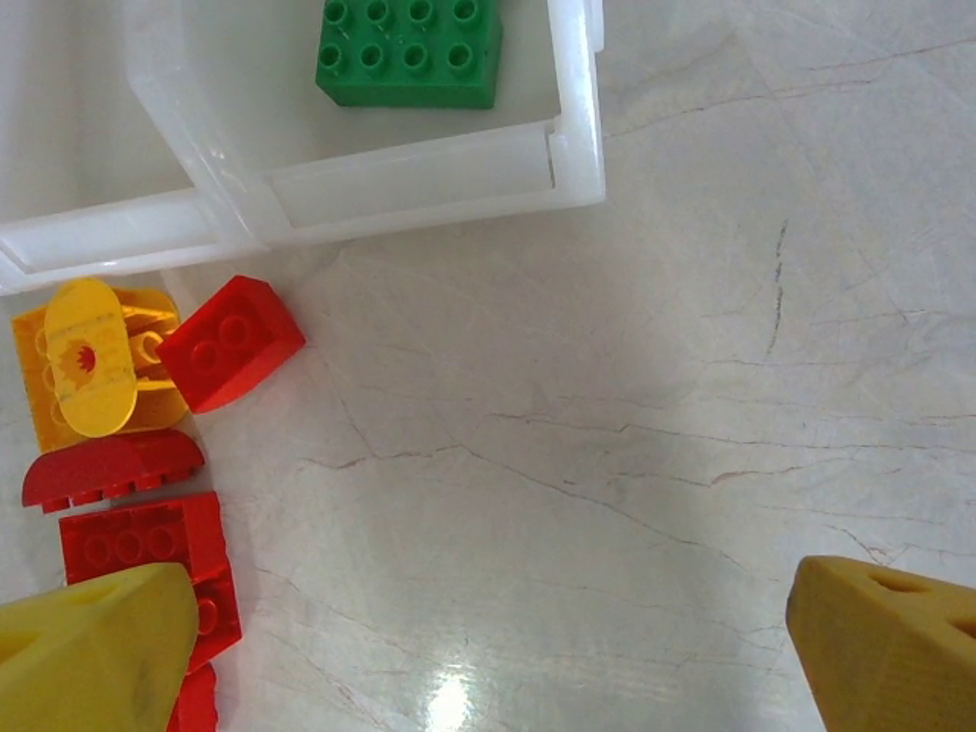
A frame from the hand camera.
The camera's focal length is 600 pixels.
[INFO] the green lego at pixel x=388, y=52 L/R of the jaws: Left
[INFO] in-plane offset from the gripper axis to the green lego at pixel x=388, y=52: Left by 35 mm, up by 80 mm
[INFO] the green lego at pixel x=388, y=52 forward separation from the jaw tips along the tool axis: 172 mm
